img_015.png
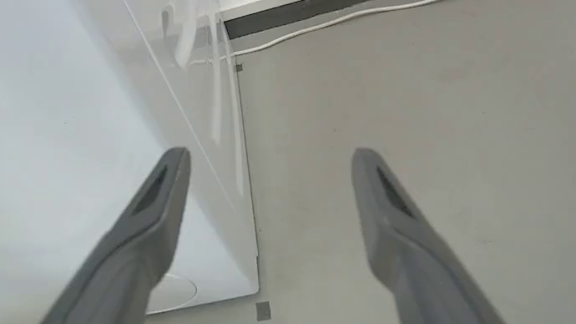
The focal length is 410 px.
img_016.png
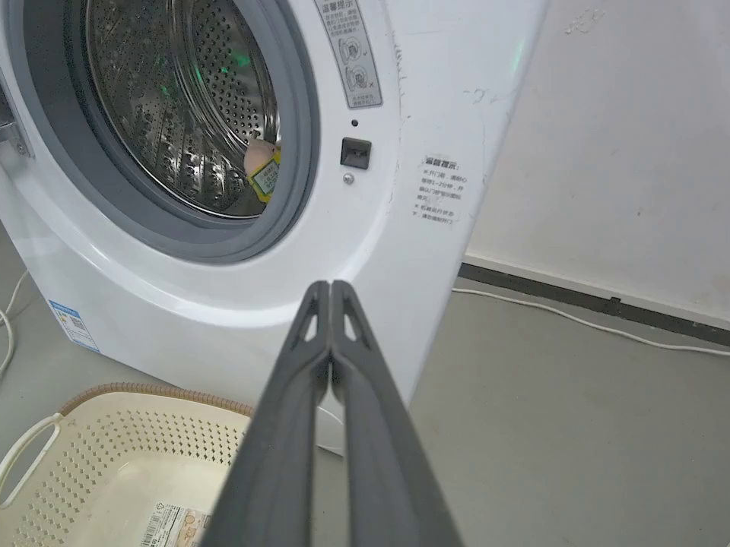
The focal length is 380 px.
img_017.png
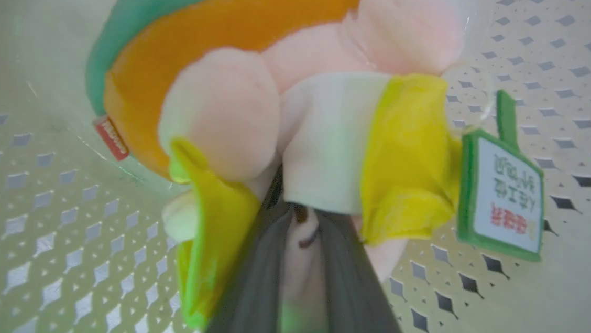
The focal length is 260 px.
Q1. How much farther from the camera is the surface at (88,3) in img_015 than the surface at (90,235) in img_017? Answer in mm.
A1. 57 mm.

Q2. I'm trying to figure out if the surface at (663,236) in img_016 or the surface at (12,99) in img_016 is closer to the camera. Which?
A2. The surface at (12,99) in img_016.

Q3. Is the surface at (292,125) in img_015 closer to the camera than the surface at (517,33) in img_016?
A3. No.

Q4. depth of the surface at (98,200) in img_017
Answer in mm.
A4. Around 137 mm.

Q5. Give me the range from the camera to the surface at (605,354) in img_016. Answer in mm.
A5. Around 816 mm.

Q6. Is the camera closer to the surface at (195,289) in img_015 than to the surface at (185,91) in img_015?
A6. No.

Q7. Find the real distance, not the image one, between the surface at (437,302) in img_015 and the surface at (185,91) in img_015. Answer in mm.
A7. Around 291 mm.

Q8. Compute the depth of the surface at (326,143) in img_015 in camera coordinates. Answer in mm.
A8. Around 622 mm.

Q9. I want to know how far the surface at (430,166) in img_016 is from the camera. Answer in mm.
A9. Around 259 mm.

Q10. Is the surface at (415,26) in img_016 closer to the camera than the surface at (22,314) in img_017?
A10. No.

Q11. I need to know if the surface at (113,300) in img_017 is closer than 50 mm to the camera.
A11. No.

